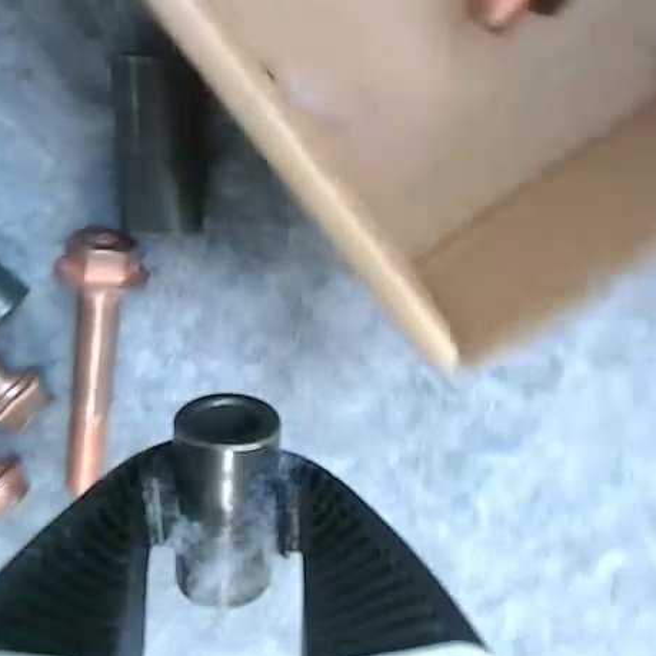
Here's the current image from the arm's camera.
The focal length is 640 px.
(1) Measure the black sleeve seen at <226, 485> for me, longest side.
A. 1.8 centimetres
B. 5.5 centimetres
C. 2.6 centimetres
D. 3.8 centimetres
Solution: D. 3.8 centimetres
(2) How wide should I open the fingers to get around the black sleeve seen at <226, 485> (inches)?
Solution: 1.1 inches
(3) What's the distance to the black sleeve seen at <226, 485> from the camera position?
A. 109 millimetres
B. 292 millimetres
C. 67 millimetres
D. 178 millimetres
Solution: A. 109 millimetres
